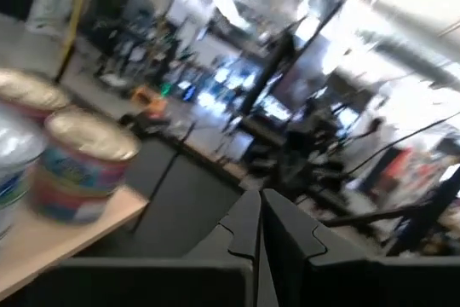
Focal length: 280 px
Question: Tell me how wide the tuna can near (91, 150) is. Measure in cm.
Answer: 7.2

